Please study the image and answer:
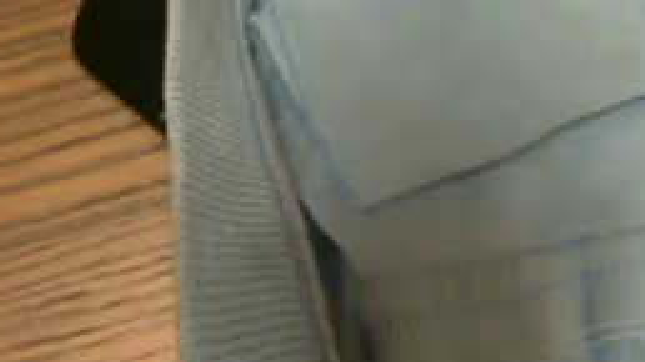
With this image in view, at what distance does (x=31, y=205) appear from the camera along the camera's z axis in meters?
0.167

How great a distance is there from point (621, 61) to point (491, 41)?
0.026 metres

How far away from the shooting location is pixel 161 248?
6.56 inches

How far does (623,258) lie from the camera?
0.527 feet

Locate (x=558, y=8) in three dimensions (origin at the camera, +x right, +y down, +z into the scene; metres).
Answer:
(0.047, -0.034, 0.162)

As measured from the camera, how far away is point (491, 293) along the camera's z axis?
160 millimetres

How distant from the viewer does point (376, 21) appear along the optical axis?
16.5cm

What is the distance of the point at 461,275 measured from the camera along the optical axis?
161mm

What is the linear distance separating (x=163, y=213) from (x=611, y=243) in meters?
0.091

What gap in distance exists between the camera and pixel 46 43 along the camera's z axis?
17.2cm

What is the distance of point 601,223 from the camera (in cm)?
16.2

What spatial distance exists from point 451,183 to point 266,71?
43mm

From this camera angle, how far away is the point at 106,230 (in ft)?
0.548

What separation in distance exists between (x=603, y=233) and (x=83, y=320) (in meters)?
0.107

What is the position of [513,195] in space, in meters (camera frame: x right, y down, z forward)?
(0.039, 0.003, 0.163)

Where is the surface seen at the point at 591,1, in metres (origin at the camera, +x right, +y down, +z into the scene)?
(0.053, -0.035, 0.162)

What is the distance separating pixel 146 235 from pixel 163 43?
40 mm
